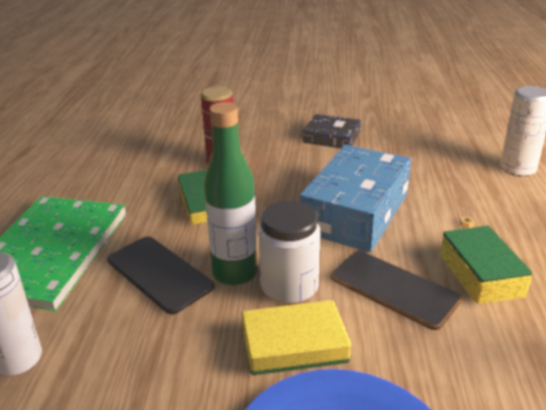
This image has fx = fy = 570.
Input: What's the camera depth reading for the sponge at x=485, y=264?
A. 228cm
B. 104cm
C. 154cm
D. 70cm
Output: D
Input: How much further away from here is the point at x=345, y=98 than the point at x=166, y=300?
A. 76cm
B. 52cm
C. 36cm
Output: B
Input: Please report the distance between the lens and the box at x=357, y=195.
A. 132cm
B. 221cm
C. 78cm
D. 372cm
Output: C
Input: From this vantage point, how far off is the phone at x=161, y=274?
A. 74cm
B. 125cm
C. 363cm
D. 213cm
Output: A
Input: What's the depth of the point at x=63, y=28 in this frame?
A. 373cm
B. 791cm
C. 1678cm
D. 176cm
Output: D
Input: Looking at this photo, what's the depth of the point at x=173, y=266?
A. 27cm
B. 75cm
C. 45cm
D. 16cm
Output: B
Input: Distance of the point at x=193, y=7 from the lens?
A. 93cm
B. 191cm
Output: B
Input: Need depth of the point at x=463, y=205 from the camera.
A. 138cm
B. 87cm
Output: B
